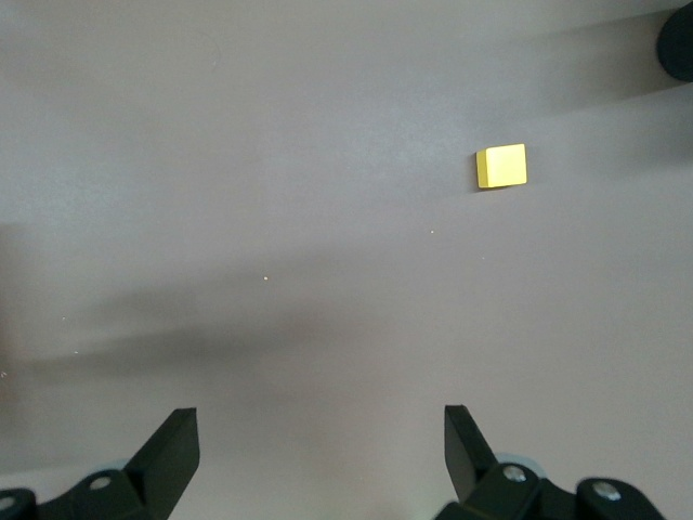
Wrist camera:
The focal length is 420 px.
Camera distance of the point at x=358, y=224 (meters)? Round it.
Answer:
roughly 0.59 meters
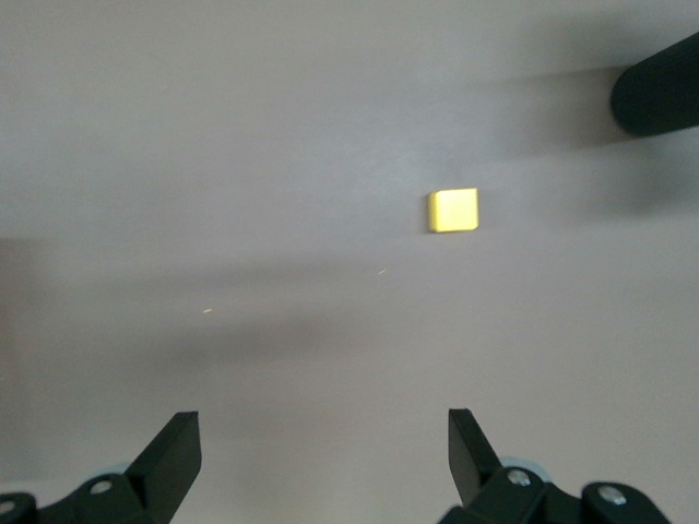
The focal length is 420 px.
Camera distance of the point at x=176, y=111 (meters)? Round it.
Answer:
roughly 0.55 meters
